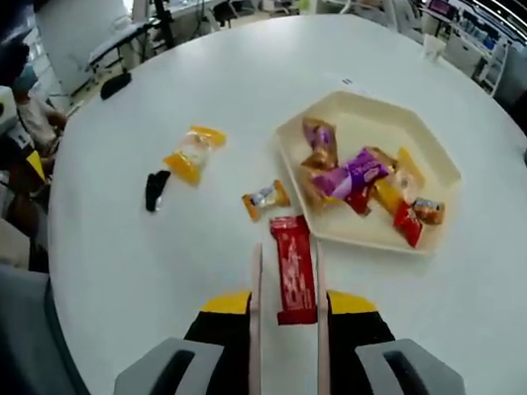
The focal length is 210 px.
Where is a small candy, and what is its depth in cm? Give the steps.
Position in the image: (269, 197)
Endpoints: (246, 209), (284, 191)
Span in pixels = √((284 − 246)² + (209 − 191)²) = 42 px
True span ≈ 3.9 cm
Distance from the camera = focal length × true span / span in pixels = 210 × 3.9 / 42 = 19.5 cm
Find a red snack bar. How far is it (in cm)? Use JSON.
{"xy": [289, 230], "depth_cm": 17.8}
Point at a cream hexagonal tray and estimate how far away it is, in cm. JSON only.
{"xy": [367, 121], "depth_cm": 25.6}
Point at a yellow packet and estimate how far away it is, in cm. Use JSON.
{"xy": [188, 158], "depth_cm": 20.6}
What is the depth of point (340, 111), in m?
0.254
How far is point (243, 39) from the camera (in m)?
0.428
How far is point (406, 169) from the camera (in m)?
0.197
